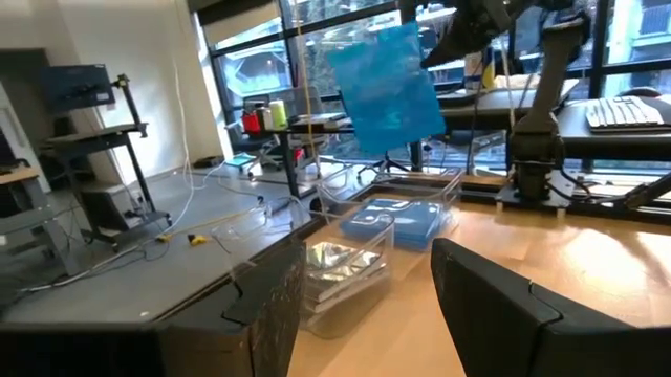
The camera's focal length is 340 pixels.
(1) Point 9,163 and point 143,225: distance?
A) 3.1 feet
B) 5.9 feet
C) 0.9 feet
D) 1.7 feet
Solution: A) 3.1 feet
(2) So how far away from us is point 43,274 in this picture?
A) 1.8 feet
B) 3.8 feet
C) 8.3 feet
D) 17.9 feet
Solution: C) 8.3 feet
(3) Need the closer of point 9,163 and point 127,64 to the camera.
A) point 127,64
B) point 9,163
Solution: B) point 9,163
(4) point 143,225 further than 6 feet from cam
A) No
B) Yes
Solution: B) Yes
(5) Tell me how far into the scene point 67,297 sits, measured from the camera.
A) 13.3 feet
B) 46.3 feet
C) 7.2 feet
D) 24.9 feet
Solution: C) 7.2 feet
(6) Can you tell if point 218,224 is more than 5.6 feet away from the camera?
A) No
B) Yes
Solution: B) Yes
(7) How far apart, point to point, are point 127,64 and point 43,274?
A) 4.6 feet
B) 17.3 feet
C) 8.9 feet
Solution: C) 8.9 feet
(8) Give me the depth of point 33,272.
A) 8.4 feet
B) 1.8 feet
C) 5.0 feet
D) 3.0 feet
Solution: A) 8.4 feet
